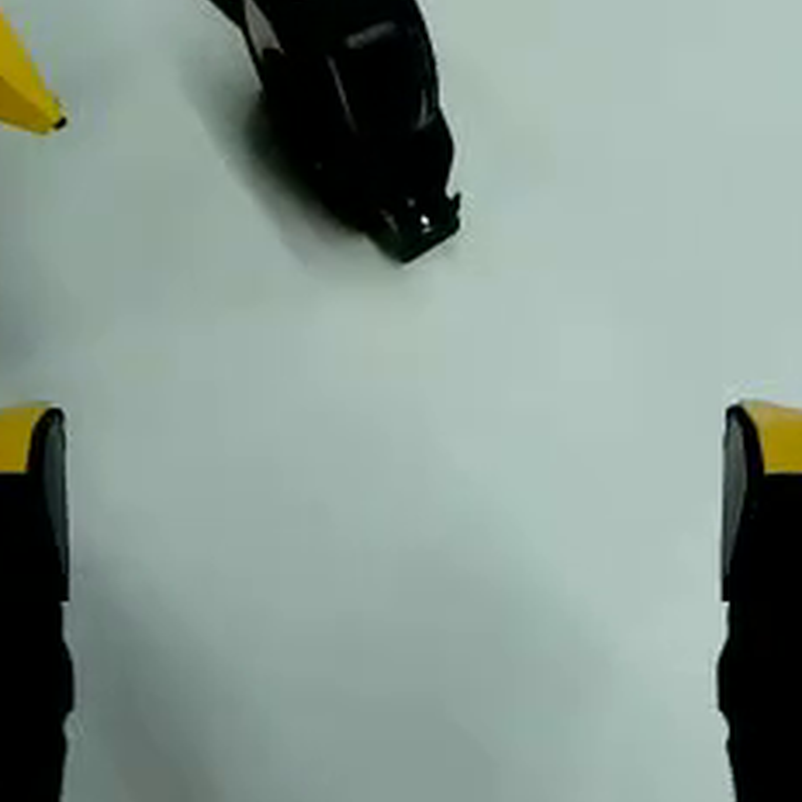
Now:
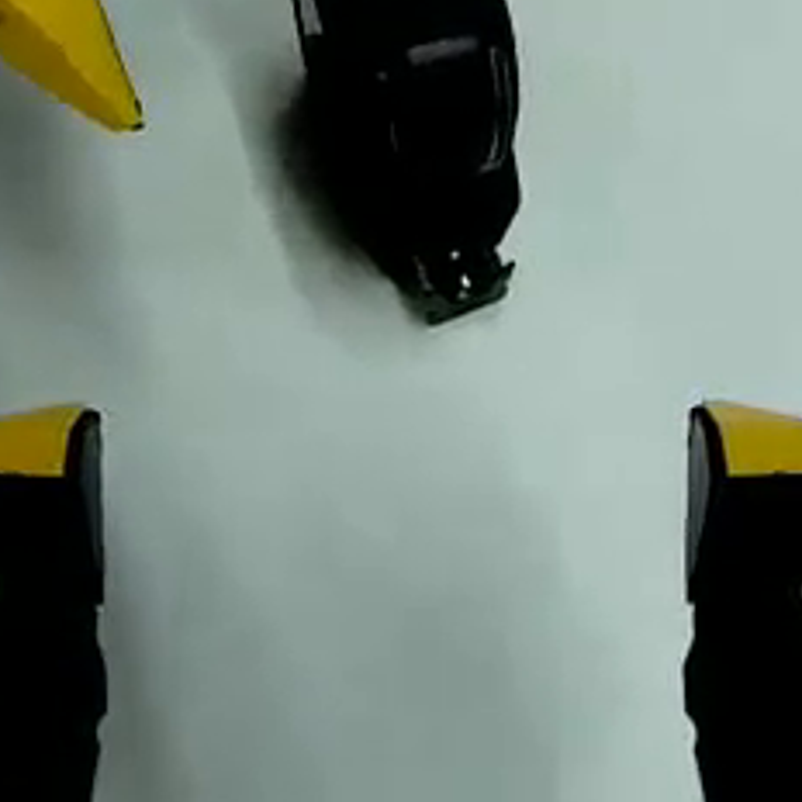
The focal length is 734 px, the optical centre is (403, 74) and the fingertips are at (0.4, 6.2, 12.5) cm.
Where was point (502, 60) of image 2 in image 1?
[419, 38]
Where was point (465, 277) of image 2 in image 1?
[425, 218]
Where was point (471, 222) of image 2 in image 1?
[419, 172]
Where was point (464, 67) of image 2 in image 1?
[390, 45]
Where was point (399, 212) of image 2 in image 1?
[360, 174]
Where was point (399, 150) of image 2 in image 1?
[355, 127]
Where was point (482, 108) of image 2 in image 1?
[409, 79]
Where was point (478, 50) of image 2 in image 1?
[398, 31]
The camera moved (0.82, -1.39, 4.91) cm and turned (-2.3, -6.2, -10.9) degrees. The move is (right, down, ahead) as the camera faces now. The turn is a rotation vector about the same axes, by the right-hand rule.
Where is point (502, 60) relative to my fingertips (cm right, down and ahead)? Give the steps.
Match in image 1: (419, 38)
Lens distortion: small
With the camera's turn undone = (419, 38) rotated by (2.3, 6.2, 10.9) degrees = (508, 19)
Shift in y = 19 − 60 = -41 px
Pixels from centre = 19 − 74 = -55 px
Depth = (focal length × move down − pixels from centre × move ahead) ÷ shift = (734 × (-1.39) − (-55) × 4.91) ÷ (-41) = (-1020.26 − (-270.05)) ÷ (-41) = -750.21 ÷ (-41) = 18.3 cm
Right of the camera = (x − centre x) × depth ÷ focal length = (502 − 403) × 18.3 ÷ 734 = 2.5 cm
Down from the camera = (y − centre y) × depth ÷ focal length = (60 − 74) × 18.3 ÷ 734 = -0.3 cm
From the fingertips = (right, down, depth) − fingertips = (2.5, -0.3, 18.3) − (0.4, 6.2, 12.5) = (2.1, -6.5, 5.8) cm
Would the fingertips close on that exact spot? no
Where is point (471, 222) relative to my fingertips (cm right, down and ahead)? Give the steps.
Match in image 1: (419, 172)
Lens distortion: small
With the camera's turn undone = (419, 172) rotated by (2.3, 6.2, 10.9) degrees = (482, 152)
Shift in y = 152 − 222 = -70 px
Pixels from centre = 152 − 74 = 78 px
Depth = (focal length × move down − pixels from centre × move ahead) ÷ shift = (734 × (-1.39) − 78 × 4.91) ÷ (-70) = (-1020.26 − 382.98) ÷ (-70) = -1403.24 ÷ (-70) = 20.0 cm
Right of the camera = (x − centre x) × depth ÷ focal length = (471 − 403) × 20.0 ÷ 734 = 1.9 cm
Down from the camera = (y − centre y) × depth ÷ focal length = (222 − 74) × 20.0 ÷ 734 = 4.0 cm
From the fingertips = (right, down, depth) − fingertips = (1.9, 4.0, 20.0) − (0.4, 6.2, 12.5) = (1.5, -2.2, 7.5) cm
Would the fingertips close on that exact spot? no
